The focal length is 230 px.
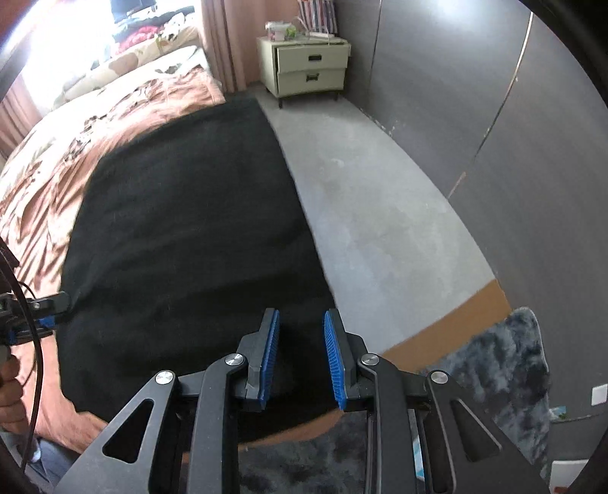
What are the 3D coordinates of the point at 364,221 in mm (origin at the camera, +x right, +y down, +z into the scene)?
(223, -117, 820)

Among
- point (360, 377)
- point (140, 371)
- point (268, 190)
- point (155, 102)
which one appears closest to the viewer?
point (360, 377)

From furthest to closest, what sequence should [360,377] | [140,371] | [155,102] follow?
[155,102], [140,371], [360,377]

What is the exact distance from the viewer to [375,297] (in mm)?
688

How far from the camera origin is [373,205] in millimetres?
854

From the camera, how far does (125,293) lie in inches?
5.11

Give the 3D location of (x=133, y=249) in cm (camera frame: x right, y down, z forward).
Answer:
(-11.8, -0.4, 14.2)

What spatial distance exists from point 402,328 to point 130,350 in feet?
2.240

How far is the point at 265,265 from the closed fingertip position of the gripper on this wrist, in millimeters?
46

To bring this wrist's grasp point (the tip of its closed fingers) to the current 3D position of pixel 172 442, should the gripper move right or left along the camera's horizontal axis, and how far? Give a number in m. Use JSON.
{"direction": "left", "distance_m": 0.036}

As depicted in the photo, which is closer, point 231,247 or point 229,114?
point 231,247

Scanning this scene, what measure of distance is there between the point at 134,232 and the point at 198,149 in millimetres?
99

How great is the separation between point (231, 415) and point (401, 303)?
713mm

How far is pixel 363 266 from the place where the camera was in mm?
737

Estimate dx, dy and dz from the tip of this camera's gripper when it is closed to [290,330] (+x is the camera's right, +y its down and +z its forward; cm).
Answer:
(-0.7, 0.9, 1.1)

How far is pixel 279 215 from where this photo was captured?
0.175 m

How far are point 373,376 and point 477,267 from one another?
3.074ft

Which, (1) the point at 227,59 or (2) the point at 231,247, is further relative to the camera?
(1) the point at 227,59

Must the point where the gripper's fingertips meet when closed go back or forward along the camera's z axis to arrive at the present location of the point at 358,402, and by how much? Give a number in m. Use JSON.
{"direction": "back", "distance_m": 0.065}

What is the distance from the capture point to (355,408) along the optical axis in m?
0.065

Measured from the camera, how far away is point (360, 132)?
1.096 m

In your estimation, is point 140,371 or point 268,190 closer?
point 140,371

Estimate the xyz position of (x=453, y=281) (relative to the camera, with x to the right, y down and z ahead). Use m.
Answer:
(0.530, 0.092, 0.713)

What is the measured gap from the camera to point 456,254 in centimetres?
76.5

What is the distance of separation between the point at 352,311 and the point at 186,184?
0.590 meters

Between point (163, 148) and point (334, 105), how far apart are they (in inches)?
53.02

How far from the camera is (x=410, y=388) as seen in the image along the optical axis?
6.5 centimetres
